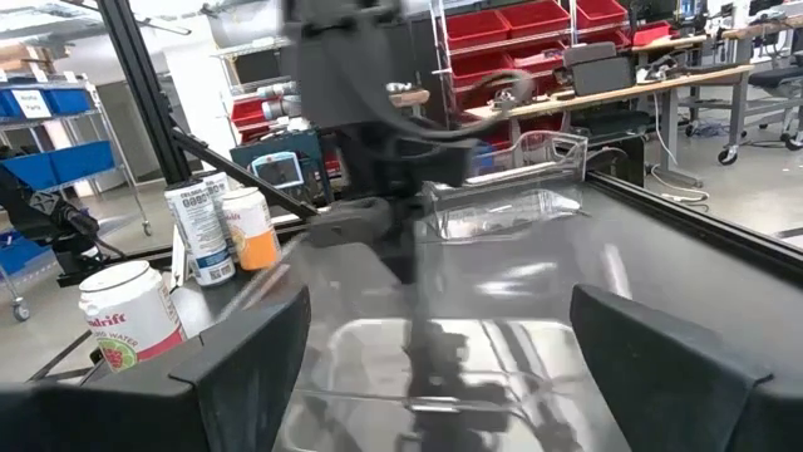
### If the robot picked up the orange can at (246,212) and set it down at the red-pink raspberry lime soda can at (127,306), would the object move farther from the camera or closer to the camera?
Closer

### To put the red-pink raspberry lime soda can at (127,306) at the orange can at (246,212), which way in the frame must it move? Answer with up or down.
Up

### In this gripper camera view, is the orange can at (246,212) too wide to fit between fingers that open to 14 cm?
No

